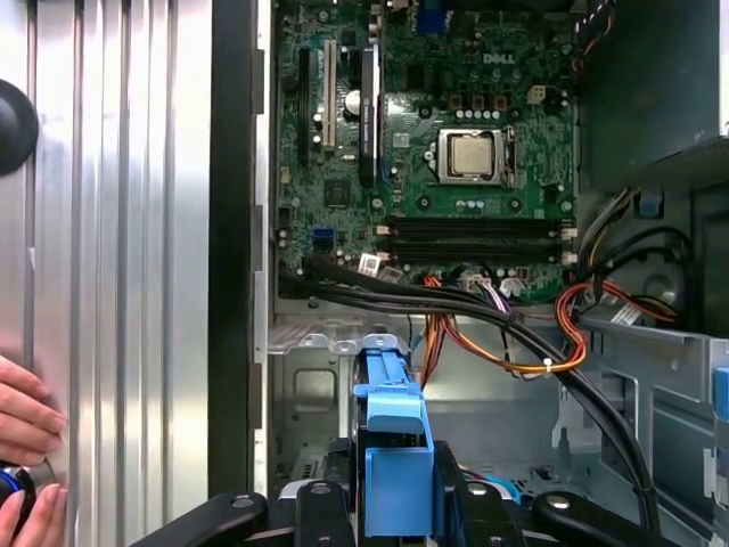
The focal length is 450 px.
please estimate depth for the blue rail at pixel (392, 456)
about 135 mm
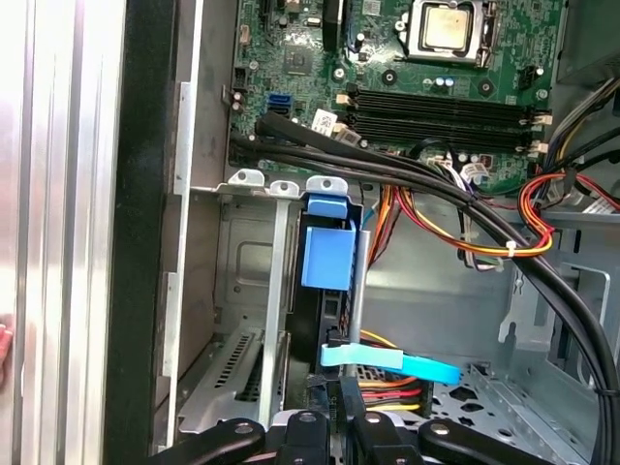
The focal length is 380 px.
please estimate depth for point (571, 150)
about 301 mm
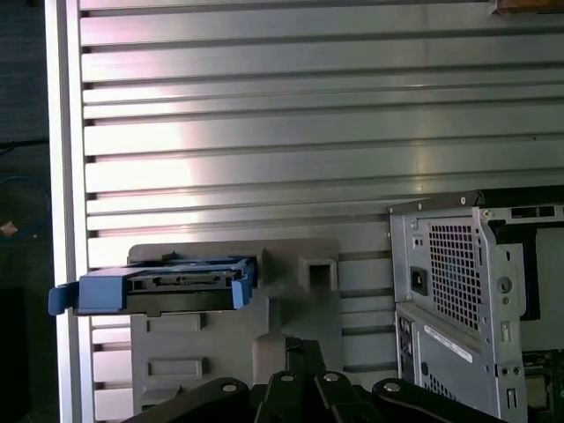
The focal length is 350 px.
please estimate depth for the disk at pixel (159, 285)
about 213 mm
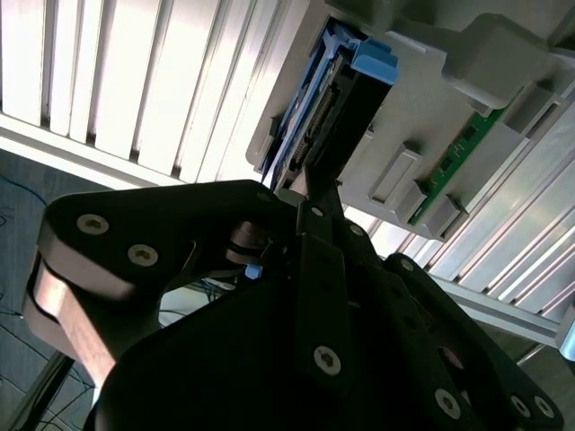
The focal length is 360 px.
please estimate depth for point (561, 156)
about 301 mm
